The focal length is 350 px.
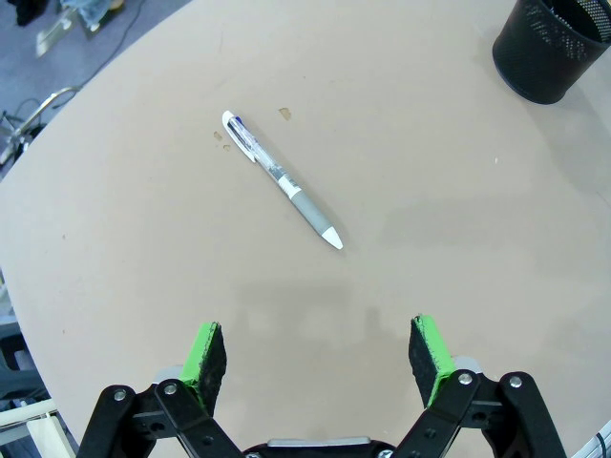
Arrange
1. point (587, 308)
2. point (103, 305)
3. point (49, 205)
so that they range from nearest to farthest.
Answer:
1. point (587, 308)
2. point (103, 305)
3. point (49, 205)

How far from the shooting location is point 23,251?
28.9 centimetres

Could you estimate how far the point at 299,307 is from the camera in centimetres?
24.0

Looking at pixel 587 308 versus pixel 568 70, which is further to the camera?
pixel 587 308

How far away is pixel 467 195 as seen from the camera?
9.17 inches

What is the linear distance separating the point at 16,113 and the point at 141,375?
1998 millimetres

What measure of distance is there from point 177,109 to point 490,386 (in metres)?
0.298

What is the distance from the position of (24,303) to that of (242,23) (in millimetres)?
367

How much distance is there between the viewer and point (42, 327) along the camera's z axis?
27.3cm

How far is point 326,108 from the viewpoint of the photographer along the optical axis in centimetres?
25.7

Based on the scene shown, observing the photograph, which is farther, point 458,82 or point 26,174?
point 26,174

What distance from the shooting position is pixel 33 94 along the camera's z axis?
1.349 meters

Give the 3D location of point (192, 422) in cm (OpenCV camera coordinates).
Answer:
(-2.9, 4.9, 7.7)

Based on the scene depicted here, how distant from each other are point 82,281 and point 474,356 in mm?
332

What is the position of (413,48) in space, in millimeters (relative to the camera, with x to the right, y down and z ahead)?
(92, -157, 254)

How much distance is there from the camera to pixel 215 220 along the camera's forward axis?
0.258 meters

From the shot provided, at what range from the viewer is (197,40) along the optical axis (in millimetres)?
285

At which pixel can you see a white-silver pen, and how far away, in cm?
[282,177], 24.7 cm
